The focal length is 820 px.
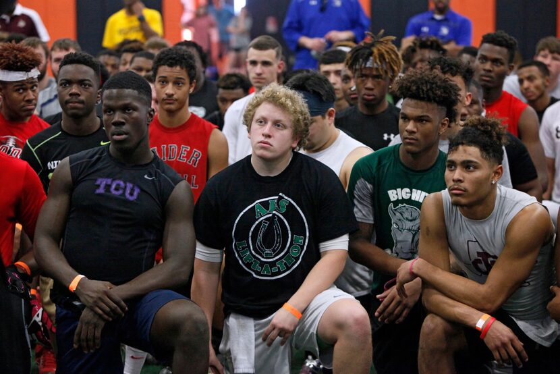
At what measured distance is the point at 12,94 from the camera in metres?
5.52

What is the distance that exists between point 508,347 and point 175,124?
2.64 m

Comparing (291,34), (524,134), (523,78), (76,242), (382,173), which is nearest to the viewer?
(76,242)

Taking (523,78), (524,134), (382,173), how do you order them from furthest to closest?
1. (523,78)
2. (524,134)
3. (382,173)

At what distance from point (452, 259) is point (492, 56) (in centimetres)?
306

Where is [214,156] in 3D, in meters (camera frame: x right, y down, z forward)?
(-0.44, -0.20, 5.45)

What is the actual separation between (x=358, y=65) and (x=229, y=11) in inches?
226

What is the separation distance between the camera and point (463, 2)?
12500 millimetres

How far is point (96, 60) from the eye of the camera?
18.1 ft

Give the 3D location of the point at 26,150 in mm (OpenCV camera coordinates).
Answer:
(-1570, -228, 5062)

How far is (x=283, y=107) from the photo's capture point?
4.45 metres

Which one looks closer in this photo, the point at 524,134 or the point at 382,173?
the point at 382,173

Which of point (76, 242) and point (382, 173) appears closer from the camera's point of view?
point (76, 242)

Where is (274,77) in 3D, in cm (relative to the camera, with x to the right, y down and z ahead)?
(-5, -101, 754)

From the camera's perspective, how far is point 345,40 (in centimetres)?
916

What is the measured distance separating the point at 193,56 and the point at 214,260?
6.97 feet

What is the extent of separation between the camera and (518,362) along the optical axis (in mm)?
4164

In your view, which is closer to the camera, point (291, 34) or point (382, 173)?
point (382, 173)

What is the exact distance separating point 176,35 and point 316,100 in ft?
24.4

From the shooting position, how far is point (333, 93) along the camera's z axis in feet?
18.4

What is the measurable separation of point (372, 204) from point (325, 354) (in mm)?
1061

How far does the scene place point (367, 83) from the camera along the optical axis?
20.7 ft

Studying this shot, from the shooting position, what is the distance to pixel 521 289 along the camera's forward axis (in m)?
4.41
